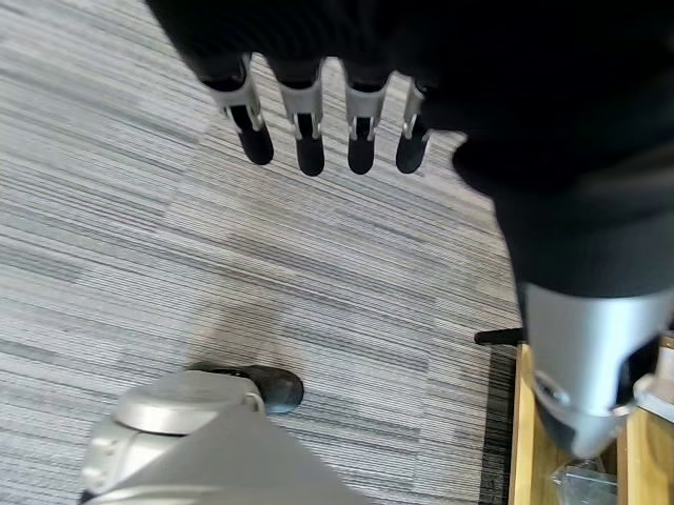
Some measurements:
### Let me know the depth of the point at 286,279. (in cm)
~63.3 cm.

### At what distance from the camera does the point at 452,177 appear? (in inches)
~32.7 in.

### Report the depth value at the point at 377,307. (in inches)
~26.5 in.

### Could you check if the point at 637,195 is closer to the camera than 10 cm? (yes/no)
Yes.

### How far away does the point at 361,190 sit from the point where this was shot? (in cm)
~73.8 cm.

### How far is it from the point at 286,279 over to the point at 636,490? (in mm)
~585 mm.

